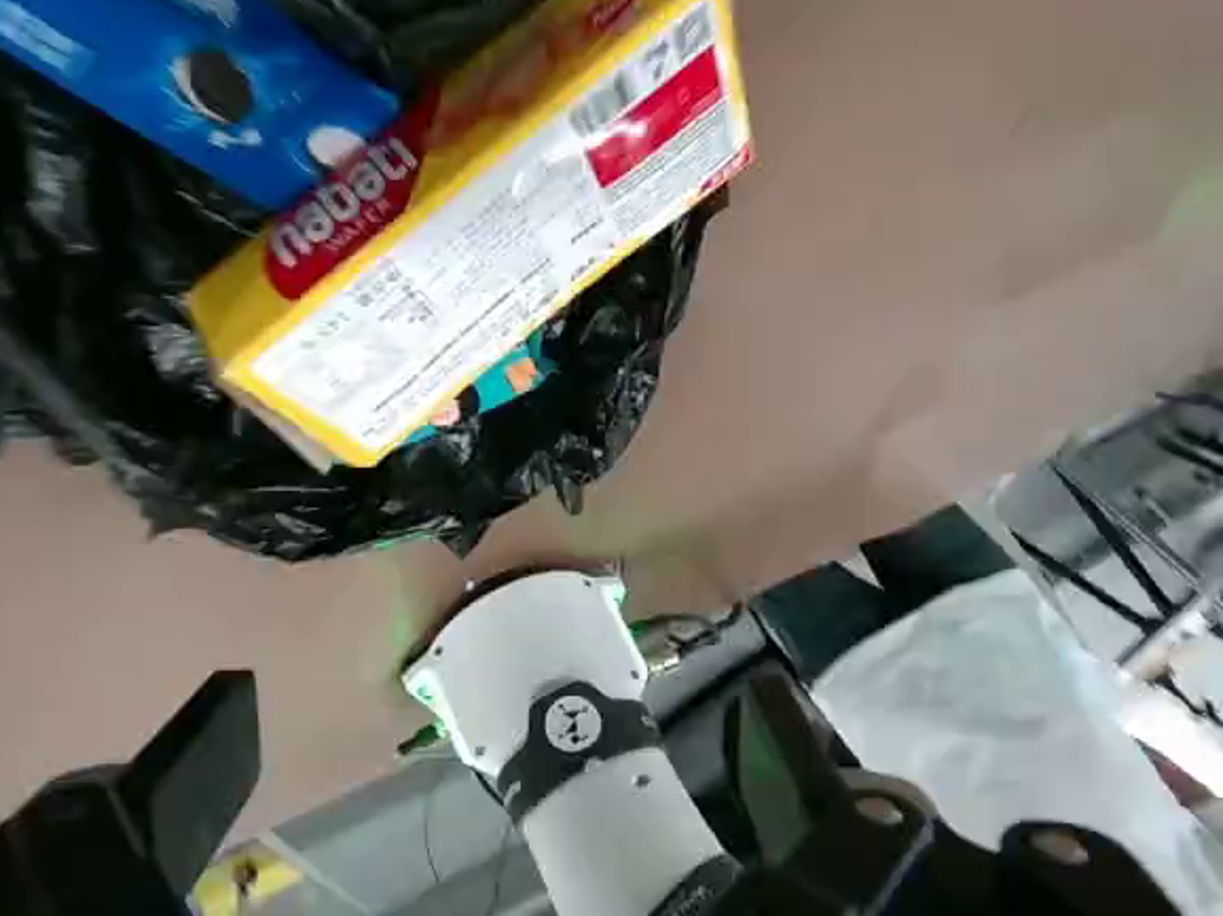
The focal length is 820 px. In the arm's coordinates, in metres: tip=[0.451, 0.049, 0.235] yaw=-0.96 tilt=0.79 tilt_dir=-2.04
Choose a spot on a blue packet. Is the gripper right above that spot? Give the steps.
Blue packet: pixel (125, 17)
Spot straight below the gripper: (310, 259)
Gap right in the picture ≈ -0.028 m
Gap up in the picture ≈ 0.070 m
Picture right, in the arm's axes = (cos(yaw), sin(yaw)) = (cos(-0.96), sin(-0.96)) = (0.574, -0.819)
Picture up, in the arm's axes = (-sin(yaw), cos(yaw)) = (0.819, 0.574)
Move = gap right * picture right + gap up * picture up = -0.028 * (0.574, -0.819) + 0.070 * (0.819, 0.574) = (0.041, 0.063) m
New position = tip + move = (0.451, 0.049) + (0.041, 0.063) = (0.492, 0.112) m
Length of the move = sqrt(0.041^2 + 0.063^2) = 0.075 m
Lined up (within 0.02 m)? 0.075 >= 0.02, so no
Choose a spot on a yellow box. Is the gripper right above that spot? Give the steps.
Yellow box: pixel (595, 121)
Spot straight below the gripper: (310, 259)
Gap right in the picture ≈ 0.096 m
Gap up in the picture ≈ 0.024 m
Picture right, in the arm's axes = (cos(yaw), sin(yaw)) = (cos(-0.96), sin(-0.96)) = (0.574, -0.819)
Picture up, in the arm's axes = (-sin(yaw), cos(yaw)) = (0.819, 0.574)
Move = gap right * picture right + gap up * picture up = 0.096 * (0.574, -0.819) + 0.024 * (0.819, 0.574) = (0.075, -0.065) m
New position = tip + move = (0.451, 0.049) + (0.075, -0.065) = (0.526, -0.016) m
Length of the move = sqrt(0.075^2 + (-0.065)^2) = 0.099 m
Lined up (within 0.02 m)? 0.099 >= 0.02, so no
